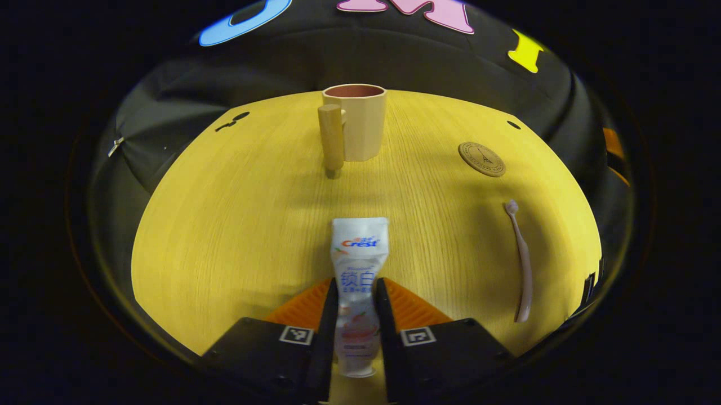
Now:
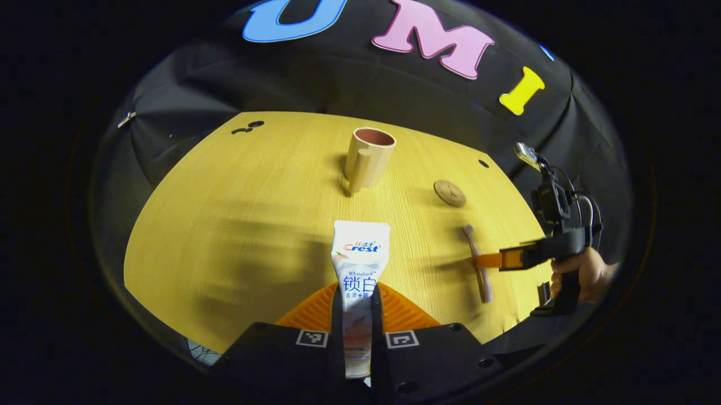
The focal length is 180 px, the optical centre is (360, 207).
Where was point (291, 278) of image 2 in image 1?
[252, 295]
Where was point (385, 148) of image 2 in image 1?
[367, 99]
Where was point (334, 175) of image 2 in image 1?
[317, 152]
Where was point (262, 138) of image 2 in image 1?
[246, 128]
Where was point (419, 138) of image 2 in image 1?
[431, 100]
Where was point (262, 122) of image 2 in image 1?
[248, 113]
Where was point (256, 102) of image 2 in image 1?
[241, 96]
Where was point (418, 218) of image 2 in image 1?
[439, 196]
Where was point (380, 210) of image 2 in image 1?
[380, 189]
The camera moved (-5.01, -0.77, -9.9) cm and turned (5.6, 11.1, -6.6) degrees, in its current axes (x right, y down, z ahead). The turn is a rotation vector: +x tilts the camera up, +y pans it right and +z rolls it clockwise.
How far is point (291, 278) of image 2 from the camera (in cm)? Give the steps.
Match in image 1: (252, 295)
Lens distortion: too large to triangulate
Depth ≈ 19.7 cm
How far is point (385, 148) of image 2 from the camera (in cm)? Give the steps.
Match in image 1: (367, 99)
Lens distortion: too large to triangulate
Depth ≈ 26.5 cm
